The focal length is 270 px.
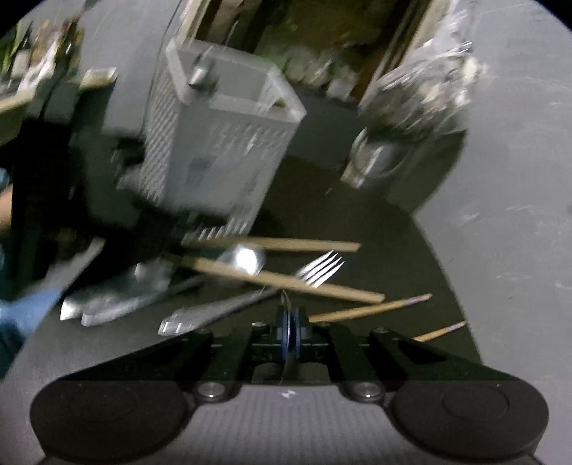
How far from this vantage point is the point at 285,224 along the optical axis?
1.094 ft

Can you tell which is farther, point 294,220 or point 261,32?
point 261,32

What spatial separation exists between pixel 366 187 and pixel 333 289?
1.993 ft

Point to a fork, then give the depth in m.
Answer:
(322,268), 0.292 m

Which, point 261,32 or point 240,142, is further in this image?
point 261,32

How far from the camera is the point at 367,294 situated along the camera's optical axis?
0.28m

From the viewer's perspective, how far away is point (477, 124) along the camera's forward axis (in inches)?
17.36

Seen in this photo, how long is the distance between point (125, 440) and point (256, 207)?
0.24 meters

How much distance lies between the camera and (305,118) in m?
1.06

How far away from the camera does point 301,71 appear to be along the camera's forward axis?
63.08 inches

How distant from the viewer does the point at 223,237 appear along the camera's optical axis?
0.828 ft

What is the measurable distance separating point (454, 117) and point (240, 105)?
0.48 meters

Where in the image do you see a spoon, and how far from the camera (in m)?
(243,258), 0.231 m

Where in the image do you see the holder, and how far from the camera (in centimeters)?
(218, 143), 17.8 centimeters

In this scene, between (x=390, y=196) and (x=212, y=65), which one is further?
(x=390, y=196)

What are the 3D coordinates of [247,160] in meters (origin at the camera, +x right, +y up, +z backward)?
(-0.035, 0.072, -0.206)

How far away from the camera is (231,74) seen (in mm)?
207

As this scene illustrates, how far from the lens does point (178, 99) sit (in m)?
0.14

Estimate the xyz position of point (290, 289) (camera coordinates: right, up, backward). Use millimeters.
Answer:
(0, -38, -248)

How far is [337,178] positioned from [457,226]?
11.19 inches
